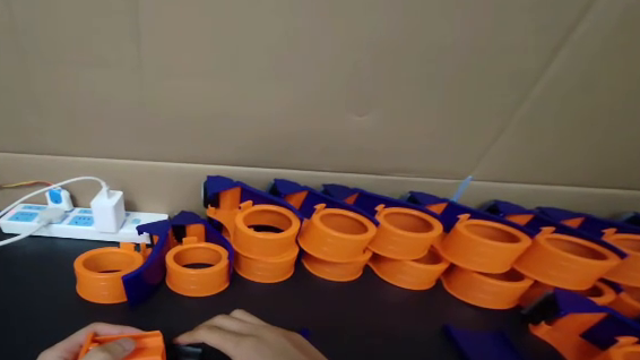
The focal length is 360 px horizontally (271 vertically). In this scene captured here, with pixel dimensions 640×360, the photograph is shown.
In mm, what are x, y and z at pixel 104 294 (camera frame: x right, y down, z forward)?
(-221, 156, 320)

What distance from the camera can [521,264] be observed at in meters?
0.491

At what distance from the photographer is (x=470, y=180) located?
0.576 meters

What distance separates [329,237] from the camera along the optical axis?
0.426 meters

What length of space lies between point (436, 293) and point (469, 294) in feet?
0.116

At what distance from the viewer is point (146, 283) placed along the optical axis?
13.61 inches

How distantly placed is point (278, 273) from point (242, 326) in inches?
6.64

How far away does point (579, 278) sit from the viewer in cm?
48.0

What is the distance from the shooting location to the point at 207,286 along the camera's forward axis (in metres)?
0.382

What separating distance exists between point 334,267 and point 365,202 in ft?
0.391

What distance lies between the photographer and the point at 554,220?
56.6 cm

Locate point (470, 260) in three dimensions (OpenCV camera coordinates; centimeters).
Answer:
(16.8, 12.7, 48.1)

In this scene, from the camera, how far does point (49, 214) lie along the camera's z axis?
0.404 meters

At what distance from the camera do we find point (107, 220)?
40.4 cm

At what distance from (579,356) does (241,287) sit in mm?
359

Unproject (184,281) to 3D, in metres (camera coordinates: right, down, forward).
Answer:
(-0.145, 0.148, 0.369)

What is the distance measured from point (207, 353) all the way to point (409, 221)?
31.3 centimetres
